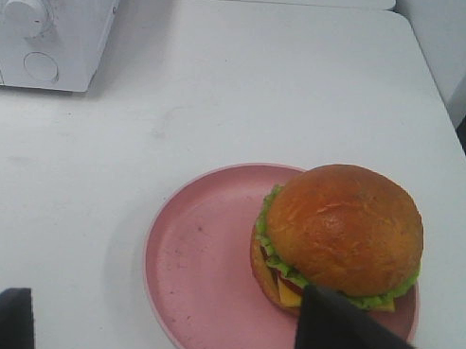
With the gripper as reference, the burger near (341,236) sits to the right.
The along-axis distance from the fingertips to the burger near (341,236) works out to 16 centimetres.
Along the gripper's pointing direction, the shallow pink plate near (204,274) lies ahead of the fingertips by 24 centimetres.
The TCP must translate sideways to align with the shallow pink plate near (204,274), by 4 centimetres to the right.
